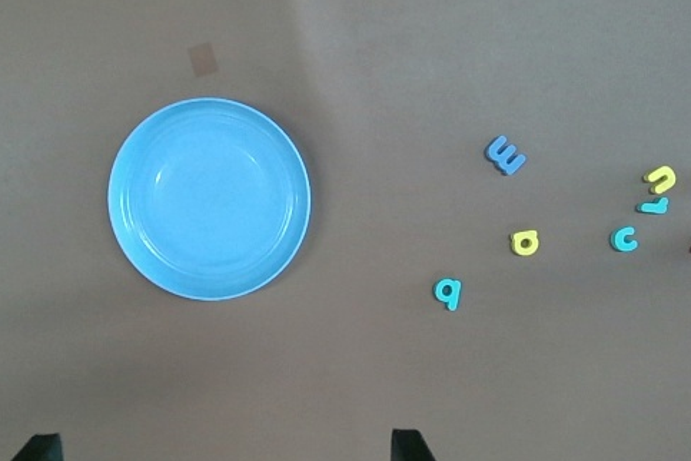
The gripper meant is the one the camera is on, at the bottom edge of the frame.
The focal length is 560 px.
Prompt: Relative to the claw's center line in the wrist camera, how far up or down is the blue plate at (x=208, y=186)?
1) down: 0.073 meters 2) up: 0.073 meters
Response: 2

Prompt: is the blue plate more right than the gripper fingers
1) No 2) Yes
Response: 1

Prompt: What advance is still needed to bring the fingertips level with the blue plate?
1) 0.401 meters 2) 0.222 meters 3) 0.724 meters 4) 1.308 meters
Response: 1

